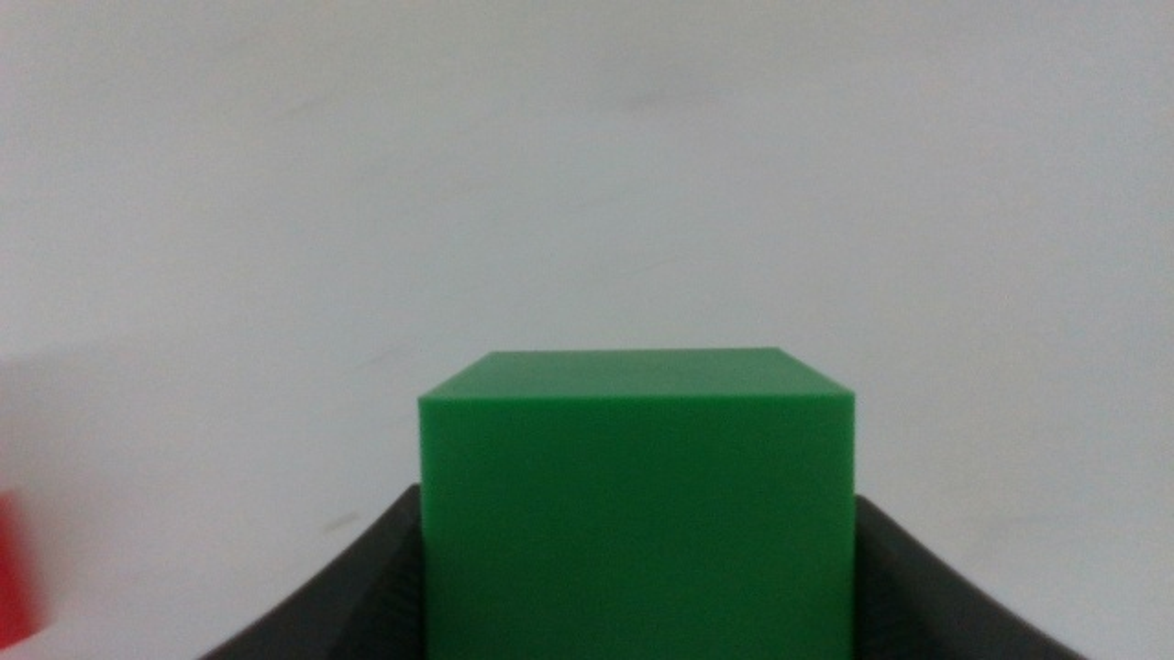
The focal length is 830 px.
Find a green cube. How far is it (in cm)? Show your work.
Position in the image: (637, 477)
Opposite edges: (422, 504), (852, 504)
Apparent span = 852 - 422 = 430 px
Real span ≈ 5.2 cm
Distance = focal length * real span / apparent span = 830 * 5.2 / 430 = 10.0 cm
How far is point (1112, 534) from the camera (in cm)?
26.3
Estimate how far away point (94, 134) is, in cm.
28.6
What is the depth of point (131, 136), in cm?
28.6
